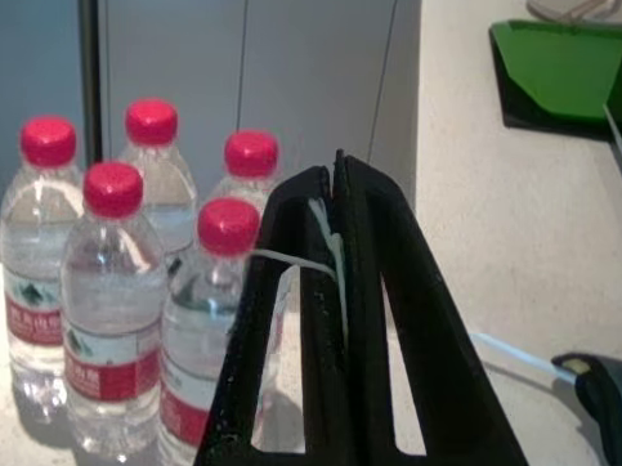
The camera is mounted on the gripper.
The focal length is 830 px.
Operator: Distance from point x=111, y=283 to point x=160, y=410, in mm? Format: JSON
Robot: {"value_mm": 85}
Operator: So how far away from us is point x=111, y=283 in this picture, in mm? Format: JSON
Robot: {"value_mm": 455}
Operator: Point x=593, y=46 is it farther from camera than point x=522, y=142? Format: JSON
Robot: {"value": true}
